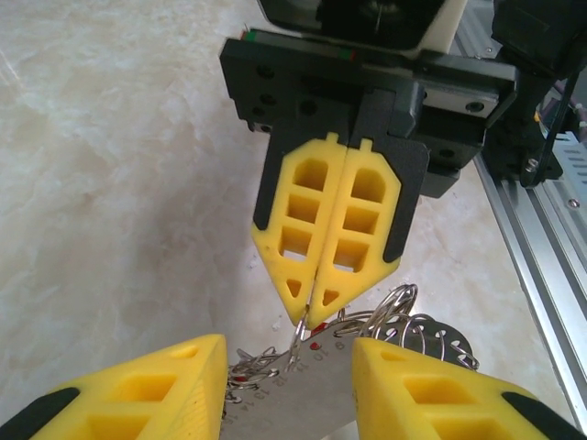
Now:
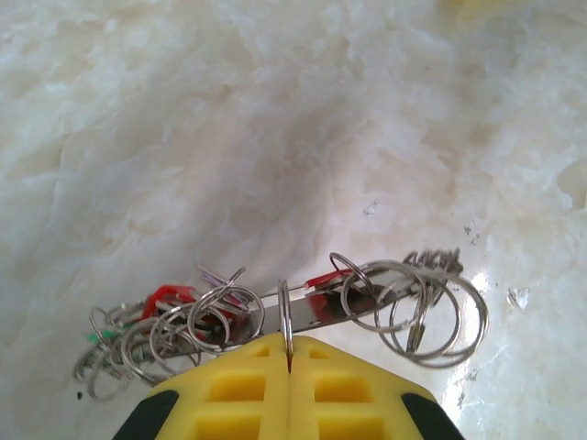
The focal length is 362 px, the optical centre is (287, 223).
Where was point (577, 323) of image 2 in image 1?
[449, 296]
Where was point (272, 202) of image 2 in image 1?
[159, 287]
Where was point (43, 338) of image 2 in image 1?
out of view
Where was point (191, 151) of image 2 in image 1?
[64, 266]
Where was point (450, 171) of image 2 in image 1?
hidden
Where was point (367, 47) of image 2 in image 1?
[210, 125]
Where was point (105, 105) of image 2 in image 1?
out of view
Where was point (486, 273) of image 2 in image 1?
hidden
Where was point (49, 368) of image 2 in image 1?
out of view
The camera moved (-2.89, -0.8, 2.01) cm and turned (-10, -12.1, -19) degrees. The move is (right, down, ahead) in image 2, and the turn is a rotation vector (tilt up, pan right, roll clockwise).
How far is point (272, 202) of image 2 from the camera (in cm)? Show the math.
Same point in image 1: (159, 287)
Lens distortion: small
Without the rotation = (159, 287) rotated by (10, 12.1, 19) degrees = (237, 192)
Disparity in x = 237 − 272 = -35 px
Pixels from centre = 237 − 287 = -50 px
Depth = (focal length × move right − pixels from centre × move ahead) / disparity = (362 × (-2.89) − (-50) × 2.01) / (-35) = (-1046.18 − (-100.5)) / (-35) = -945.68 / (-35) = 27.0 cm
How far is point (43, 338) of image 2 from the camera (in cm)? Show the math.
Same point in image 1: out of view, so can't triangulate
Depth ≈ 21.9 cm
